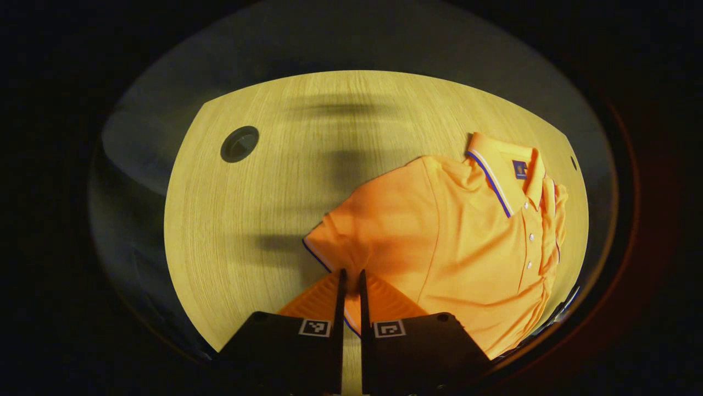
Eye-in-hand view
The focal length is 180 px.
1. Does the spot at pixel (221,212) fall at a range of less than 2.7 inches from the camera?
no
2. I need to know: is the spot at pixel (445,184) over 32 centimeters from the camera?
no
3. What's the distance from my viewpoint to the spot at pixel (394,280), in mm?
~135 millimeters
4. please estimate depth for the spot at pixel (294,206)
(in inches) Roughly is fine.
~6 inches
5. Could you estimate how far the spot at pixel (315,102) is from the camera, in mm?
~187 millimeters
